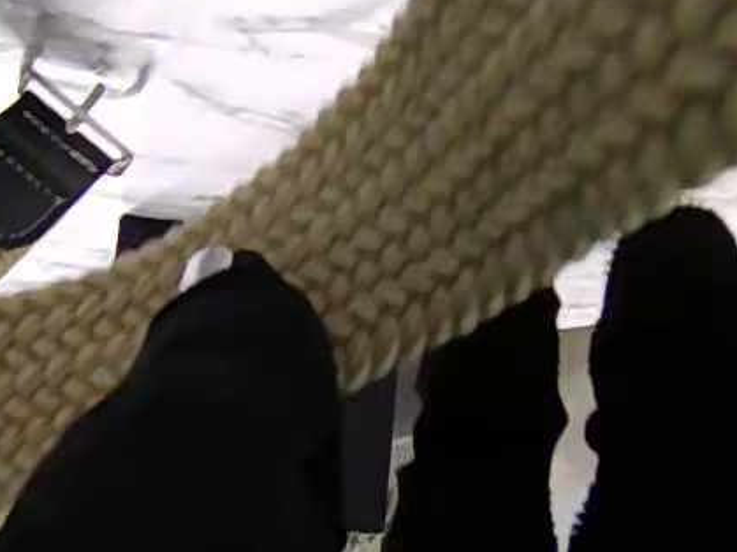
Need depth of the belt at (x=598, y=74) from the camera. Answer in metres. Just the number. 0.105
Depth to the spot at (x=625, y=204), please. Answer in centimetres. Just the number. 10.9
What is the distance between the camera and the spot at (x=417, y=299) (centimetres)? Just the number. 12.1
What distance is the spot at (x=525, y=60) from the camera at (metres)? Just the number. 0.110
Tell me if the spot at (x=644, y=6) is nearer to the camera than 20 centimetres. Yes
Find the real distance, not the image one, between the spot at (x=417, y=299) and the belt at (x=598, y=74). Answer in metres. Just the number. 0.035
